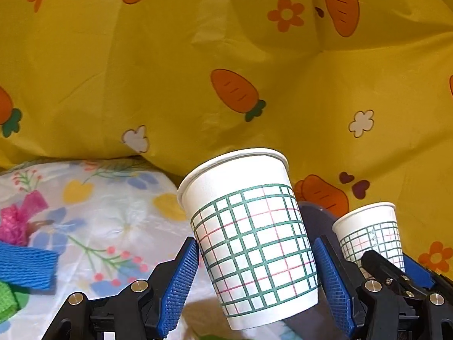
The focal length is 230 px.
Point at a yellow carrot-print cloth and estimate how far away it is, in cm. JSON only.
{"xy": [402, 73], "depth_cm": 38.7}
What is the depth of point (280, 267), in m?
0.092
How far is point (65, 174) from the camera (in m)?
0.327
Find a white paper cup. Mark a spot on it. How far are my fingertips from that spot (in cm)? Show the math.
Where the fingertips would meet: pixel (255, 245), depth: about 13.1 cm
White paper cup: pixel (239, 203), depth: about 10.0 cm
Forward = object depth - fingertip depth = 10.0 - 13.1 = -3.1 cm
Right of the fingertips: about -0.7 cm
Down from the fingertips: about -2.6 cm
Straight-line distance = sqrt(forward^2 + right^2 + down^2) = sqrt((-3.1)^2 + (-0.7)^2 + (-2.6)^2) = 4.1 cm
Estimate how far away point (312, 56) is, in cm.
51.9
